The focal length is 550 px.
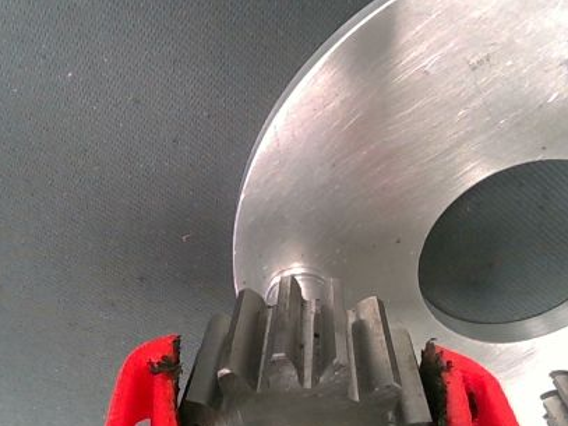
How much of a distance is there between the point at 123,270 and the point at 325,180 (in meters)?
0.056

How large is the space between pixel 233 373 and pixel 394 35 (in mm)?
71

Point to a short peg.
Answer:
(310, 289)

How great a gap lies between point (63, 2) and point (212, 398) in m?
0.081

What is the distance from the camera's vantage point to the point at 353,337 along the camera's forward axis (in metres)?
0.088

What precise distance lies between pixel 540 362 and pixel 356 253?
60mm

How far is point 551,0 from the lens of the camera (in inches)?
4.15

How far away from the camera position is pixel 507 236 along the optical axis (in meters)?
0.134

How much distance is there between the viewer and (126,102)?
0.116 meters

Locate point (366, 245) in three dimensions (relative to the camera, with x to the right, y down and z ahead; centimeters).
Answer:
(1.9, 0.8, 12.9)

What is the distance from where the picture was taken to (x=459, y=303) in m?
0.143

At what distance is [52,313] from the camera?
0.461 feet

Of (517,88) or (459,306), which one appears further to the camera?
(459,306)

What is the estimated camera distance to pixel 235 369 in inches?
3.07

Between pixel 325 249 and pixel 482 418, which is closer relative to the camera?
pixel 482 418

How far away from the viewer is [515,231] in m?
0.134

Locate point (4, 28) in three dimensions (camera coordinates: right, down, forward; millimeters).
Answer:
(-57, -37, 107)
